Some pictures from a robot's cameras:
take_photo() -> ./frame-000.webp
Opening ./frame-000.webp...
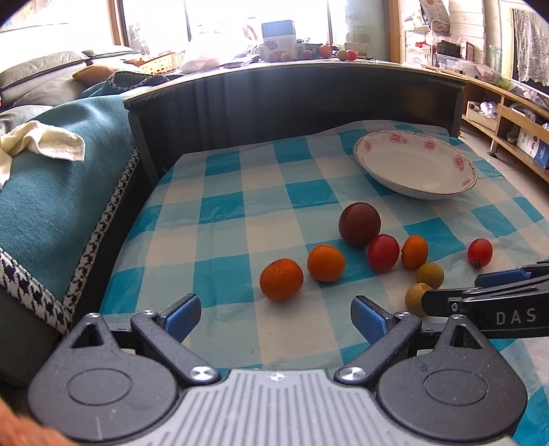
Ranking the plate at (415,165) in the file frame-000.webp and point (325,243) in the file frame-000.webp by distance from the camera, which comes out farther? the plate at (415,165) in the file frame-000.webp
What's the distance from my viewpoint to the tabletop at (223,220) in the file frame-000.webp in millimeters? 295 mm
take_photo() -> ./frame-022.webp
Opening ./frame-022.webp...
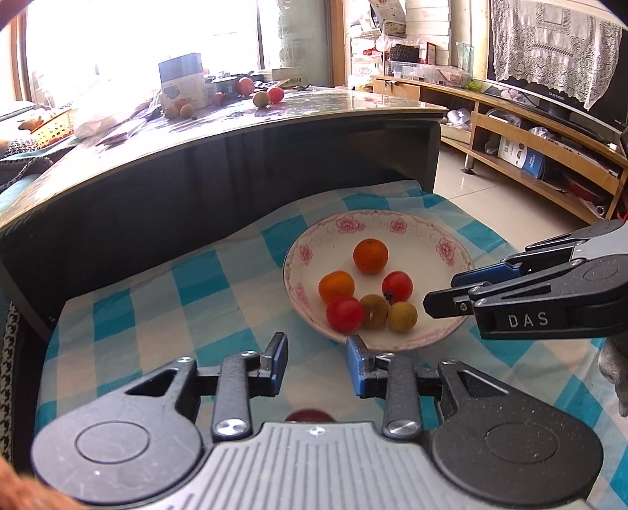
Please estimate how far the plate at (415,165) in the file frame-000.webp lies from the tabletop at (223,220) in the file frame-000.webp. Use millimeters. 290 mm
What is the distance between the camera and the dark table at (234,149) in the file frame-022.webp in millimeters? 275 mm
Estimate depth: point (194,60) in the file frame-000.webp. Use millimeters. 791 mm
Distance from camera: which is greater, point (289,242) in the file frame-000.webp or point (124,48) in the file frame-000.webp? point (124,48) in the file frame-000.webp
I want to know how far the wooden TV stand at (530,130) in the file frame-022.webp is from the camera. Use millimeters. 824 mm
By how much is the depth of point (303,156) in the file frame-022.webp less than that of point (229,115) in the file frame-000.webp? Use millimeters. 58 mm
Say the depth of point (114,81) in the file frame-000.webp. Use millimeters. 501 mm
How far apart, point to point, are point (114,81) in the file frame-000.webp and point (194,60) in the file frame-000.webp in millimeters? 412 mm
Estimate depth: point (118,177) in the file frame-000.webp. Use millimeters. 324 mm
